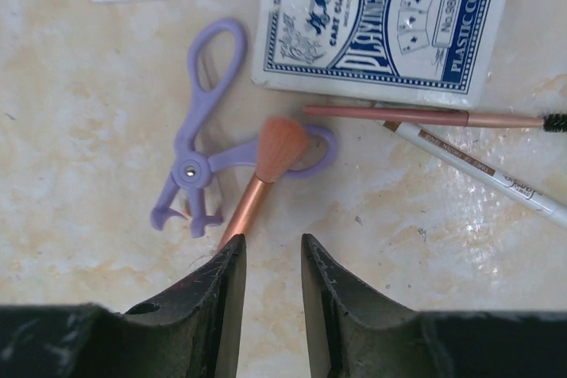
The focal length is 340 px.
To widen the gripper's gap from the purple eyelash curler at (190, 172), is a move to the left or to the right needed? right
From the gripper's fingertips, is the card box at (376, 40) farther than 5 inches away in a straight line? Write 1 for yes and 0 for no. 0
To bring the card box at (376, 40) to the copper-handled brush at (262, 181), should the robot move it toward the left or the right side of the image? left
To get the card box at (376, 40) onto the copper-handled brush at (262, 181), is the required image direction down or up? down
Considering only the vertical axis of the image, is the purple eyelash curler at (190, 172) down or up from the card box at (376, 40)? down
